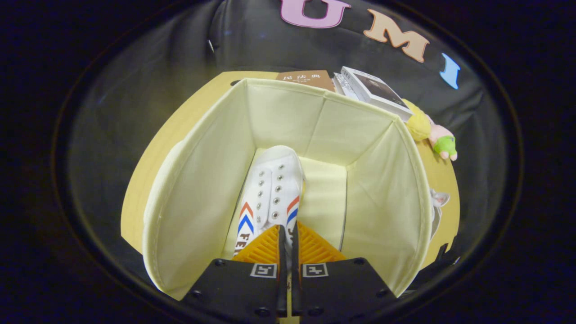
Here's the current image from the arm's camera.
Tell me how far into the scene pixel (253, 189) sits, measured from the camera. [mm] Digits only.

163

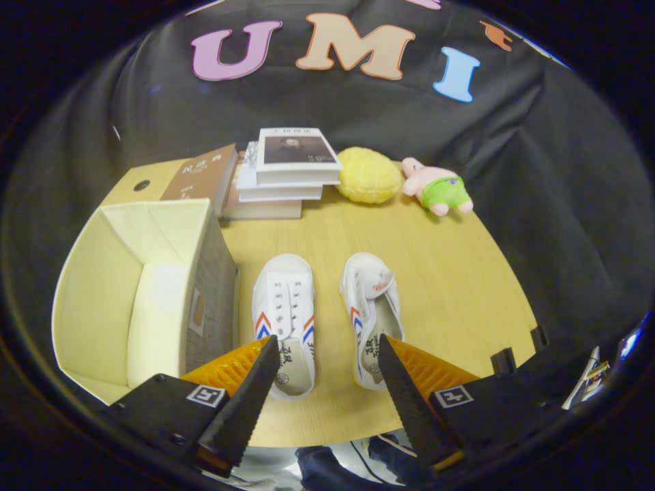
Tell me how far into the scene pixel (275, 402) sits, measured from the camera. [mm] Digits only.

212

